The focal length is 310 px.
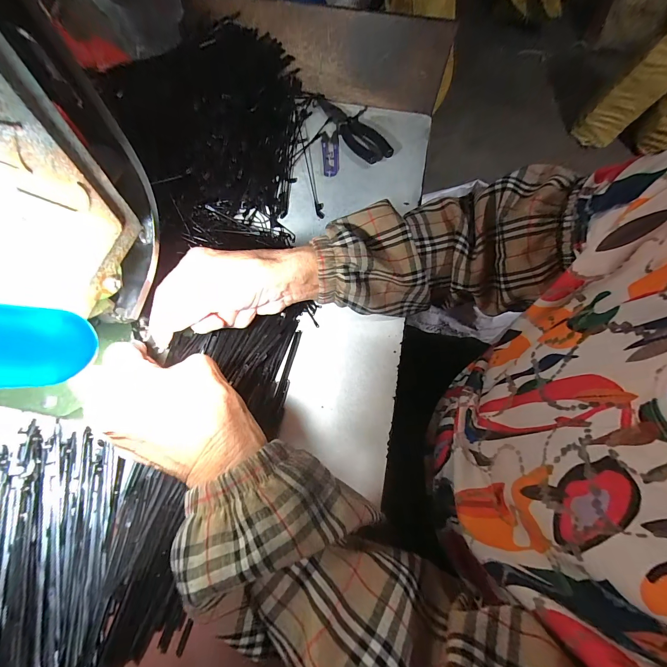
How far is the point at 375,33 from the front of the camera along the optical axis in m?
0.434

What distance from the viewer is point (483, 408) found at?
31.3 cm

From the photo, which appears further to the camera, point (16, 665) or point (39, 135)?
point (16, 665)

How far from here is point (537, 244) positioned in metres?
0.245

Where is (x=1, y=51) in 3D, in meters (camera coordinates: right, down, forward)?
(-0.124, -0.105, 0.114)

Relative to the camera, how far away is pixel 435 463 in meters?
0.340

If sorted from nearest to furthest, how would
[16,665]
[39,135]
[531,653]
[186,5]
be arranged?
[39,135]
[531,653]
[16,665]
[186,5]

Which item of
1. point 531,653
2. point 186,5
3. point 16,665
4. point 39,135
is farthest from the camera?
point 186,5

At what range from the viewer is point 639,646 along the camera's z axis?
14.8 centimetres

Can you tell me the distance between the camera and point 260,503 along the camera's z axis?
0.165 metres

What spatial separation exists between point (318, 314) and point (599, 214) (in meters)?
0.245

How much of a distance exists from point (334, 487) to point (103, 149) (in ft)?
0.849

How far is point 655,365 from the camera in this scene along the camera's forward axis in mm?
175

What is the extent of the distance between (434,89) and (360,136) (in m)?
0.147

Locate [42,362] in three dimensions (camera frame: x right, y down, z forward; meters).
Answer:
(-0.097, 0.010, 0.102)

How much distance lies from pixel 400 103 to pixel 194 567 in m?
0.630

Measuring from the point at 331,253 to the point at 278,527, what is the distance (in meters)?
0.202

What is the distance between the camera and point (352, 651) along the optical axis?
0.156m

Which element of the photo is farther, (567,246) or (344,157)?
(344,157)

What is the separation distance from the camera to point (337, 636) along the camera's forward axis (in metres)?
0.157

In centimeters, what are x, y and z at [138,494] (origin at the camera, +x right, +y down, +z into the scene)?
(-16.1, 13.3, 25.3)

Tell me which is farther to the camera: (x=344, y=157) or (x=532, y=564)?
(x=344, y=157)

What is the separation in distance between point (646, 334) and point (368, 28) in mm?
522
